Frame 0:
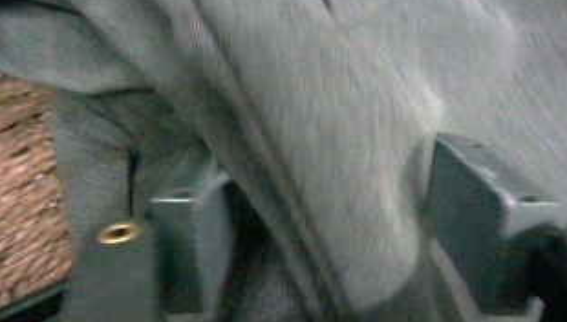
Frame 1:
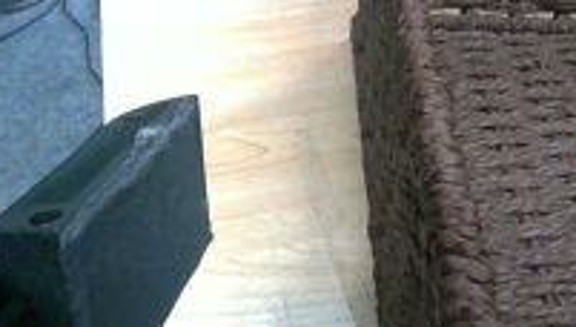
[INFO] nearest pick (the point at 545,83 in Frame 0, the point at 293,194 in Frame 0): the point at 293,194 in Frame 0
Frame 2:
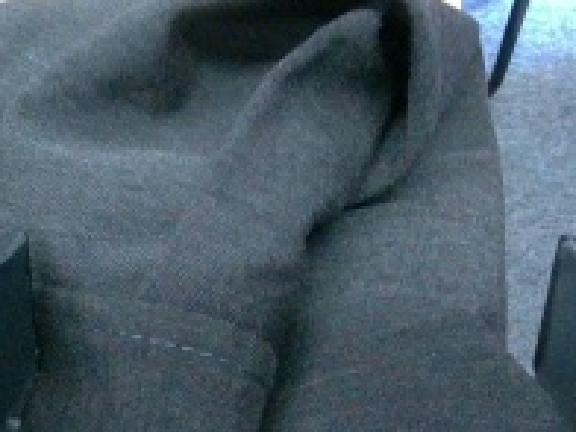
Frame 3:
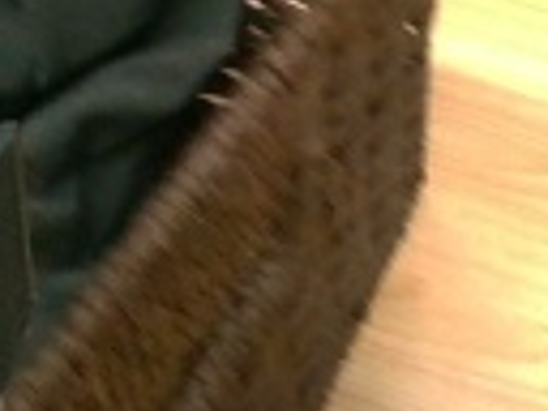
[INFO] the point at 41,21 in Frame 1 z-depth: 53.8 in
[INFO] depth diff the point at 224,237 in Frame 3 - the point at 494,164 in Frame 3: -5.6 in
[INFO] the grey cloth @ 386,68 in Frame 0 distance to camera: 4.1 in
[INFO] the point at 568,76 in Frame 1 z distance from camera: 10.5 in
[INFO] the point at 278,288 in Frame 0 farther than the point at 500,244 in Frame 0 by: 1.0 in
